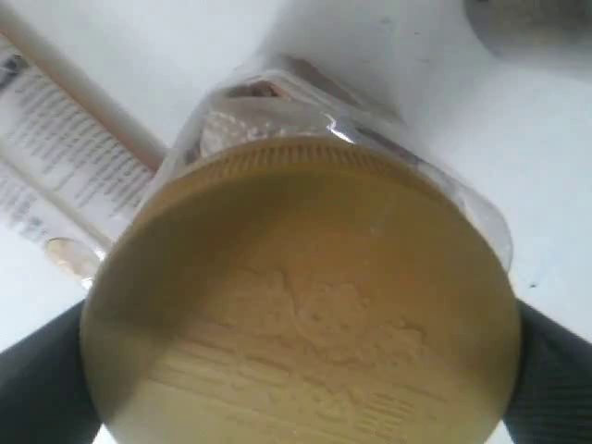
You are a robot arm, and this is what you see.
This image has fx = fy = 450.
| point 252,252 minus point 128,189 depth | -16.3 cm |
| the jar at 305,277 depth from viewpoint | 7.2 cm |
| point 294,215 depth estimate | 7.1 cm |
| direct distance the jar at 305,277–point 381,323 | 1.4 cm |
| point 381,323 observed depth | 7.4 cm |
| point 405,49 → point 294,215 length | 18.2 cm |
